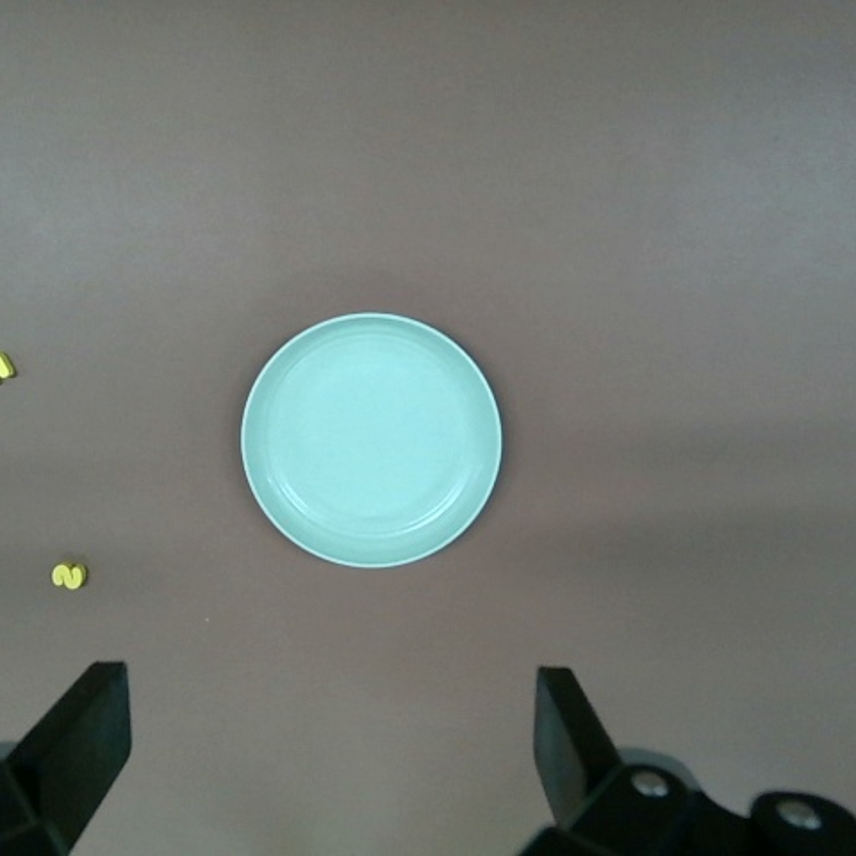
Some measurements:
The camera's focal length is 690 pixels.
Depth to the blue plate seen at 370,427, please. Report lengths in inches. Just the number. 21.4
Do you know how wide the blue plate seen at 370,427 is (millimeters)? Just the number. 198
